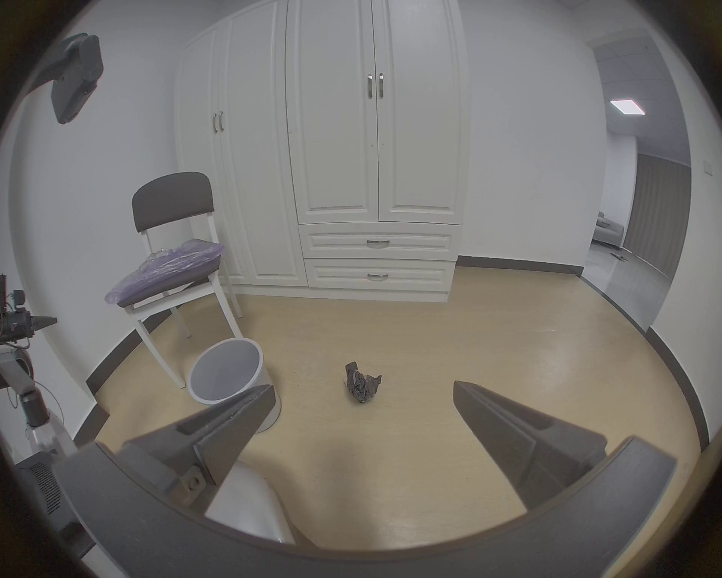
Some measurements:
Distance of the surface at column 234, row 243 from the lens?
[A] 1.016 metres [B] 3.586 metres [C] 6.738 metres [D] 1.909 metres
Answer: A
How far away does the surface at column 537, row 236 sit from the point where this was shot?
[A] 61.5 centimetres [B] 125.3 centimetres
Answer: B
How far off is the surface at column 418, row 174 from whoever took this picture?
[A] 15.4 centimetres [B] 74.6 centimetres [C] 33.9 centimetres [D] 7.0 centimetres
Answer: B
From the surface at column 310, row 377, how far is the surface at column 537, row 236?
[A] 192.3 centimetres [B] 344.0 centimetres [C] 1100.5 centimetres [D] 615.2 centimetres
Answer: A
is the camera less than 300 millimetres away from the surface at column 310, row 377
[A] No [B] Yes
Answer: A
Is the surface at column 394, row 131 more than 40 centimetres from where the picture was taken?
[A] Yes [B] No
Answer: A
